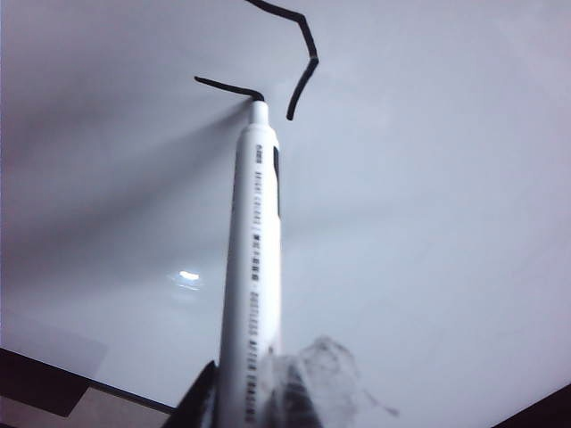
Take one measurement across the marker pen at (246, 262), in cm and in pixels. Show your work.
Actual size ≈ 1.5 cm
Edge pixels: (227, 261), (280, 265)
Size in pixels = √((280 − 227)² + (265 − 261)²) = 53 px
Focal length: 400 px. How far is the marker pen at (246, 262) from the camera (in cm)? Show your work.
Depth = focal length × actual size ÷ size in pixels = 400 × 1.5 ÷ 53 = 11.3 cm
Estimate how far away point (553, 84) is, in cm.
13.6
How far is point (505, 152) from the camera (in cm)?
15.6
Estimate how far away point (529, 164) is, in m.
0.157
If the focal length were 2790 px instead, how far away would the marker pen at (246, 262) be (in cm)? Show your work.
Depth = focal length × actual size ÷ size in pixels = 2790 × 1.5 ÷ 53 = 79.0 cm
